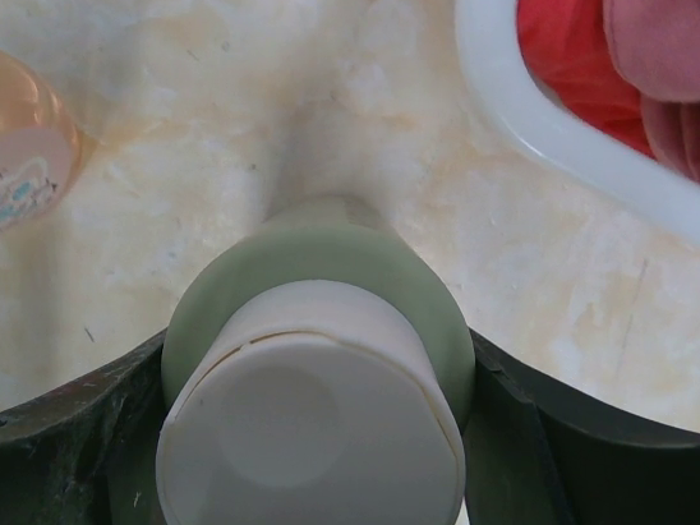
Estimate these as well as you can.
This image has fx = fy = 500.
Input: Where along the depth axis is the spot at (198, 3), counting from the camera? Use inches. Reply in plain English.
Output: The depth is 8.0 in.
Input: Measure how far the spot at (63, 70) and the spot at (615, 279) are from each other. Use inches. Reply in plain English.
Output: It's about 10.5 in.
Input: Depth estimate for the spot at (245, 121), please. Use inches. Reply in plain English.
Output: I'd estimate 8.5 in.
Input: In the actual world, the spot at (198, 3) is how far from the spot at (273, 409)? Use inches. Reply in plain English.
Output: I get 7.5 in.
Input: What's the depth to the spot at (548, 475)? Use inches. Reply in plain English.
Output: Estimated at 3.0 in.
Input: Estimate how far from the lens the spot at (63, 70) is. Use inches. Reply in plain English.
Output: Close to 8.0 in.
